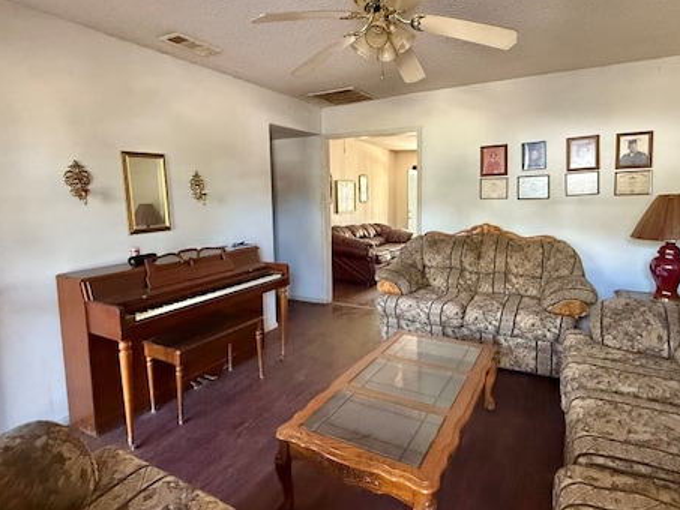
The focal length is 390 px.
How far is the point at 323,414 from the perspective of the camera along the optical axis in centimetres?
171

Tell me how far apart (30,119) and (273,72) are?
1803 millimetres

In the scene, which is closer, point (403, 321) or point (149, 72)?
point (149, 72)

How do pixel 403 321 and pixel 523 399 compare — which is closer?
pixel 523 399

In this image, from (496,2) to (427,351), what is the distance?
2063mm

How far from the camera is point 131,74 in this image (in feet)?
8.75

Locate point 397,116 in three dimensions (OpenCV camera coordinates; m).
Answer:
(0.65, -1.57, 4.25)

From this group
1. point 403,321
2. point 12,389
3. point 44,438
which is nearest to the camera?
point 44,438

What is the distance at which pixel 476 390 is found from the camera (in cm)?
188

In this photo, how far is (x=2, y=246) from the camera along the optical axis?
2.18 metres

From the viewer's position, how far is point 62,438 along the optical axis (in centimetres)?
128

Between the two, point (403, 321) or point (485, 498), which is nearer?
point (485, 498)

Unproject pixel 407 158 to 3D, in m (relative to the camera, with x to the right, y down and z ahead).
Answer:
(1.63, -2.33, 9.06)

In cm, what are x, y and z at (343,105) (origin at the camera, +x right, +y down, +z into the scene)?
(5, -181, 456)

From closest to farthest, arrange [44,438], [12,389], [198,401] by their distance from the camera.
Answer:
[44,438], [12,389], [198,401]

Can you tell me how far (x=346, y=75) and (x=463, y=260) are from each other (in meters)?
2.01

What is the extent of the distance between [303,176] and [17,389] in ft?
11.1

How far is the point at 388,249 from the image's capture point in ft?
21.0

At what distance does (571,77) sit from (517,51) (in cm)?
88

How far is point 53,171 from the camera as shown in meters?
2.33

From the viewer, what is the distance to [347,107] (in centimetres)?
455

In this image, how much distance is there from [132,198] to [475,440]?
8.79 feet

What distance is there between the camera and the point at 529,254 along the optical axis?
134 inches
